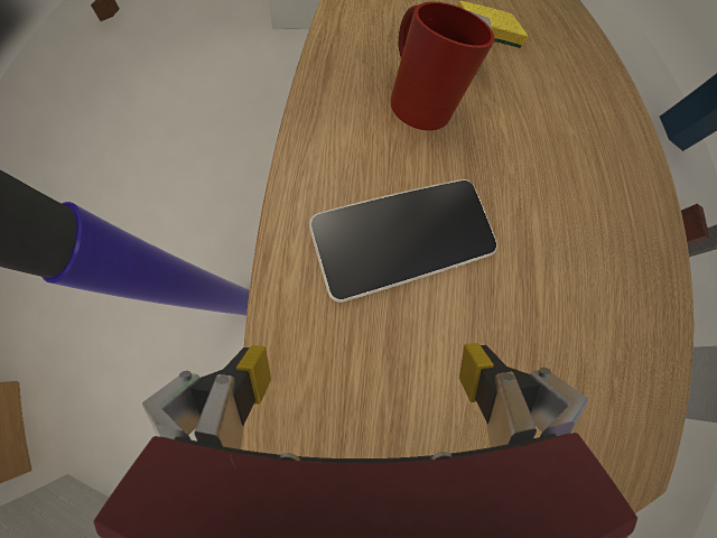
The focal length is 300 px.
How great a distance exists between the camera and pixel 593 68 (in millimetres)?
351

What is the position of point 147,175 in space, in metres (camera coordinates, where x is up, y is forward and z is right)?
(0.409, 1.044, -0.923)

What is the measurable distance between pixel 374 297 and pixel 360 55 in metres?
0.276

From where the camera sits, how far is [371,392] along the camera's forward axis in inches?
8.87

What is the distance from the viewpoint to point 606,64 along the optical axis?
36.7cm

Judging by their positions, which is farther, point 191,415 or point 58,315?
point 58,315

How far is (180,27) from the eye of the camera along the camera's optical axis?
48.63 inches

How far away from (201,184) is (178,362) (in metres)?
0.693

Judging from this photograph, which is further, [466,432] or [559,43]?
[559,43]

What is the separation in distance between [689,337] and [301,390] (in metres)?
0.600

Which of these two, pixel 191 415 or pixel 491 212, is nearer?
pixel 191 415

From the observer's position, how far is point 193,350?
0.942 m

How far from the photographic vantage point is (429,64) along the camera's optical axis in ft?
0.630

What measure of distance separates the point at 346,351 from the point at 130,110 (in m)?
1.721

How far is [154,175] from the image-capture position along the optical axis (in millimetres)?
1046

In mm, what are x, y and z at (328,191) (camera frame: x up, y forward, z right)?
(67, 253, -26)

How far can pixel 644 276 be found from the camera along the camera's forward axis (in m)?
0.275
